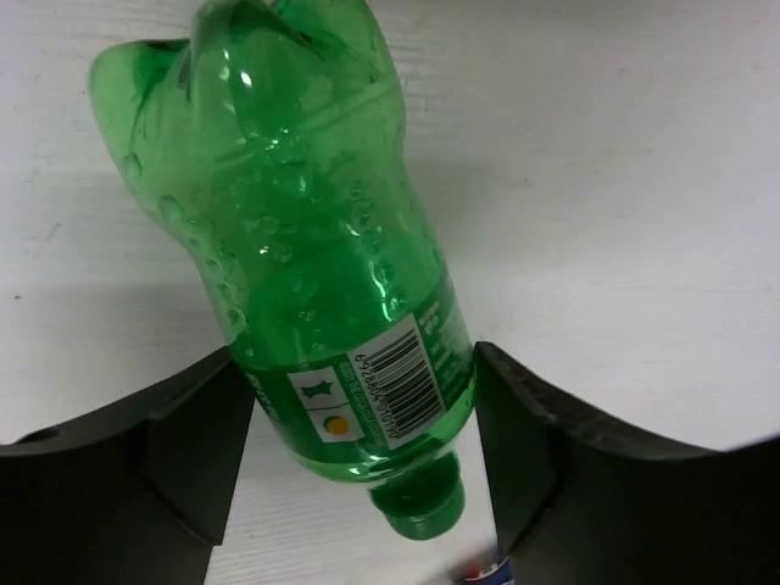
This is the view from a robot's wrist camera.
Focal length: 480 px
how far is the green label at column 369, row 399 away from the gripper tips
1.5 inches
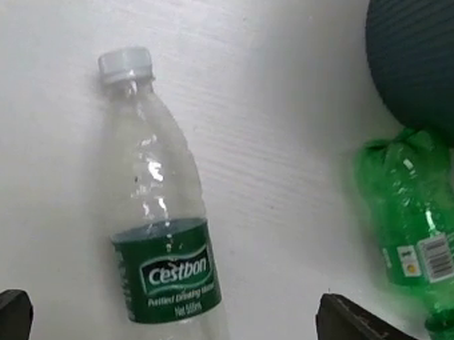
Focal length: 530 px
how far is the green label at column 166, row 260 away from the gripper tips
6.8 inches
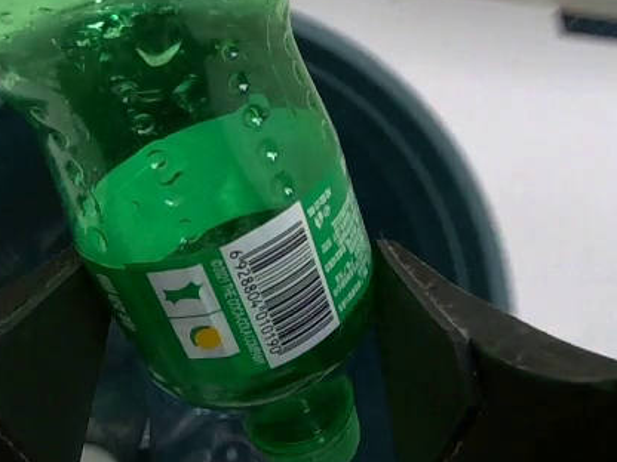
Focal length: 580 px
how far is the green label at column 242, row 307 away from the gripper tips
1.6 inches
